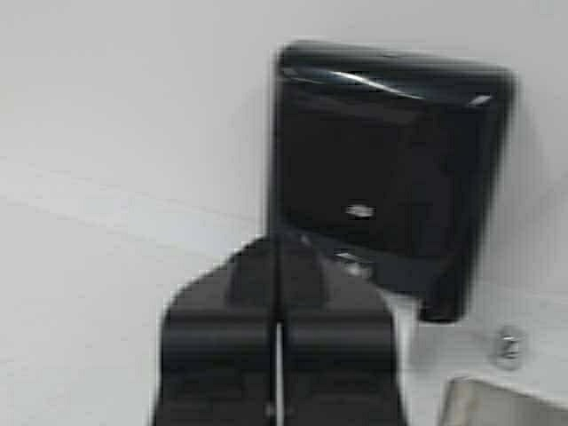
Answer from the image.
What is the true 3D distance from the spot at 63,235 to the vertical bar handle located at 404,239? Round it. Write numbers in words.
can't see any vertical bar handle
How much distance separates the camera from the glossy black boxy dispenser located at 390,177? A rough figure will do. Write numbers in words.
seven hundred nine millimetres
